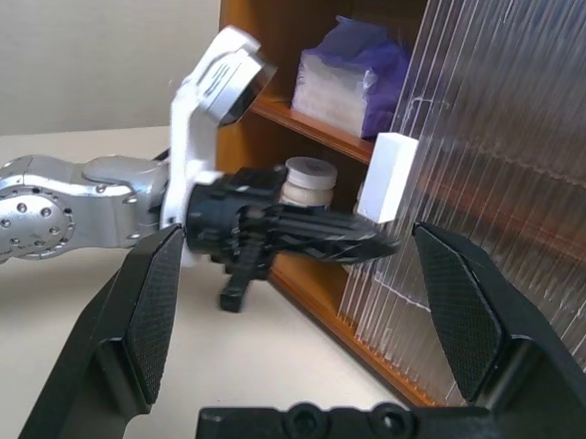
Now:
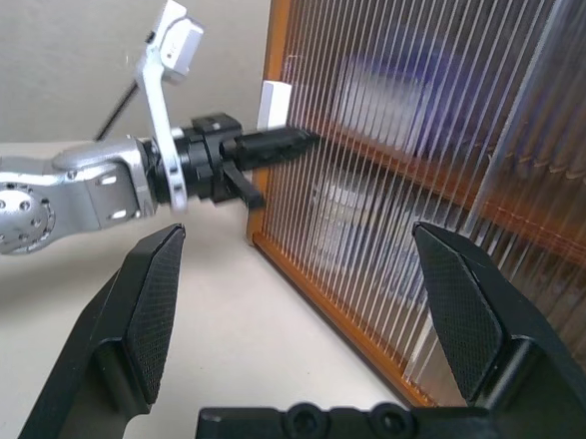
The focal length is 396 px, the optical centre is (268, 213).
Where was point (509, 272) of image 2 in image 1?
hidden
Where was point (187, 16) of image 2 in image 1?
moved
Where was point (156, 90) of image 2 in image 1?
moved
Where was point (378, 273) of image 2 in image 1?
hidden
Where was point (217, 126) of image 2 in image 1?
moved
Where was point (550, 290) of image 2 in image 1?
hidden
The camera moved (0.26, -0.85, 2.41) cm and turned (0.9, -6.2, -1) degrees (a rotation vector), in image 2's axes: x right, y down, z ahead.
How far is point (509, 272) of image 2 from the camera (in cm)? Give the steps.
Same point in image 1: hidden, so can't triangulate
Depth by eye ≈ 20.8 cm
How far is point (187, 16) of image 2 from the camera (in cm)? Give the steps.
Same point in image 1: it moved, so can't triangulate
Depth by eye ≈ 23.3 cm
